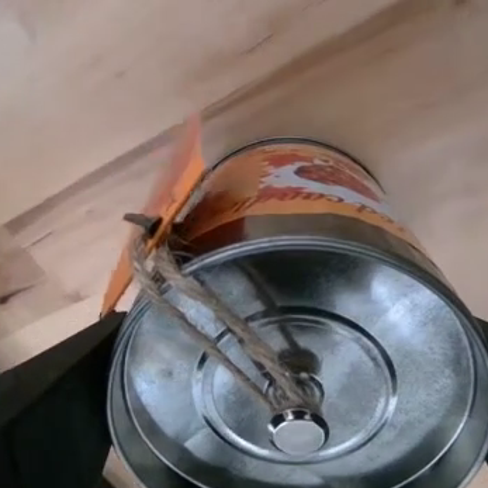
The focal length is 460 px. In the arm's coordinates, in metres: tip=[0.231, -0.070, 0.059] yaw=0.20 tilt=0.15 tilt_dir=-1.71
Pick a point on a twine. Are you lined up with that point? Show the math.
Twine: at (220, 317)
Where the gripper would land: (291, 337)
Gap right in the image ≈ -0.014 m
Gap up in the image ≈ 0.021 m
Image right, in the arm's axes = (cos(yaw), sin(yaw)) = (cos(0.20), sin(0.20)) = (0.980, 0.199)
Image up, in the arm's axes = (-sin(yaw), cos(yaw)) = (-0.199, 0.980)
Move = gap right * image right + gap up * image up = -0.014 * (0.980, 0.199) + 0.021 * (-0.199, 0.980) = (-0.018, 0.018) m
New position = tip + move = (0.231, -0.070) + (-0.018, 0.018) = (0.213, -0.052) m
Length of the move = sqrt((-0.018)^2 + 0.018^2) = 0.025 m
Lined up (within 0.02 m)? 0.025 >= 0.02, so no
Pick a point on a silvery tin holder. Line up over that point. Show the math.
Silvery tin holder: at (307, 380)
Where the gripper would land: (291, 337)
Gap right in the image ≈ 0.002 m
Gap up in the image ≈ 0.007 m (measured in the arm's xy plane; from this camera angle, the point appears below the landing spot)
Image right, in the arm's axes = (cos(yaw), sin(yaw)) = (cos(0.20), sin(0.20)) = (0.980, 0.199)
Image up, in the arm's axes = (-sin(yaw), cos(yaw)) = (-0.199, 0.980)
Move = gap right * image right + gap up * image up = 0.002 * (0.980, 0.199) + 0.007 * (-0.199, 0.980) = (0.001, 0.007) m
New position = tip + move = (0.231, -0.070) + (0.001, 0.007) = (0.232, -0.063) m
Length of the move = sqrt(0.001^2 + 0.007^2) = 0.007 m
Lined up already (within 0.02 m)? 0.007 < 0.02, so yes
